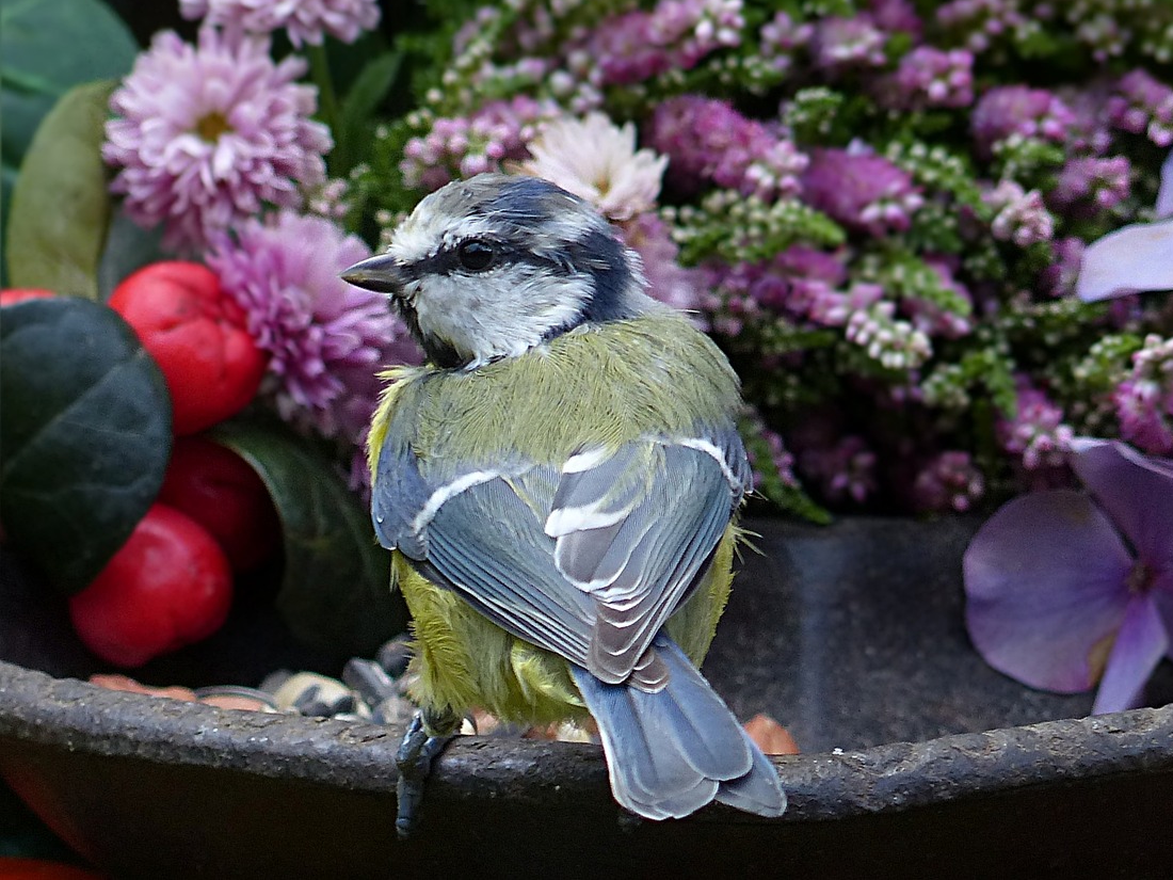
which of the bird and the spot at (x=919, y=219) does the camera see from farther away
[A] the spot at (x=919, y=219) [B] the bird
[A] the spot at (x=919, y=219)
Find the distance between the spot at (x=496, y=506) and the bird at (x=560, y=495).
0.8 cm.
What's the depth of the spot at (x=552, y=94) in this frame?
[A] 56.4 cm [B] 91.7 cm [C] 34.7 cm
[C] 34.7 cm
